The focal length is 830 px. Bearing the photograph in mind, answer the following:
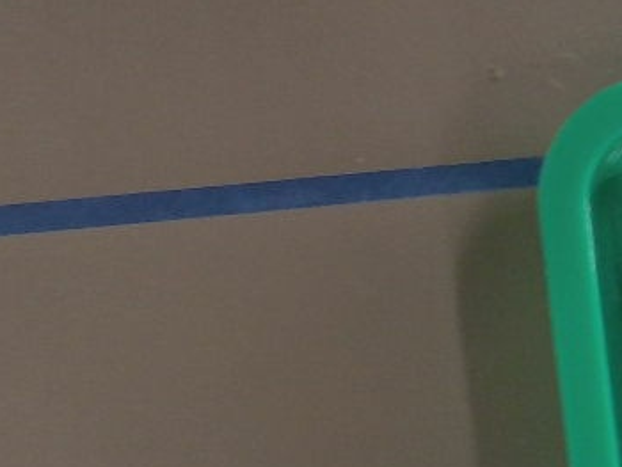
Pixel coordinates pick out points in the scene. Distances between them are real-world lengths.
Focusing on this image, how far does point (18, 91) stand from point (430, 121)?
13.7 cm

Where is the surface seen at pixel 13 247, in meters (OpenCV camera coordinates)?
(-0.100, 0.005, 0.275)

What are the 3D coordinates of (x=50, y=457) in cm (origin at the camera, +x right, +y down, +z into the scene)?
(-8.7, 7.5, 27.2)

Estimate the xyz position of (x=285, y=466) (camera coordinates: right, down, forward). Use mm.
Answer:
(-9, 78, 272)

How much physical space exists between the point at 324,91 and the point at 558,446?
0.141 metres

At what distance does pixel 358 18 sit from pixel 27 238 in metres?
0.132

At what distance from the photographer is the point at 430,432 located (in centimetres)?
27.2

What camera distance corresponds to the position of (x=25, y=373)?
0.897 ft

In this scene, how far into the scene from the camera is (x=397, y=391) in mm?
273

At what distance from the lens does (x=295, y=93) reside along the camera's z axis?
0.277 m

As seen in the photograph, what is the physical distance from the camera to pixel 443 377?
27.3 centimetres

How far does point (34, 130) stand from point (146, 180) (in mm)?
41

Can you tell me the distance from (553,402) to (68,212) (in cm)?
17.3

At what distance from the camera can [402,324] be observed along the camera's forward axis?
0.274 meters

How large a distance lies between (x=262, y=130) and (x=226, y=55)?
27 millimetres

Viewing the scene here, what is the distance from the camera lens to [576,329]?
0.773 ft

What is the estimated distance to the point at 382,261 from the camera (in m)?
0.275

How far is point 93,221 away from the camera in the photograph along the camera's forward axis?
0.902 ft
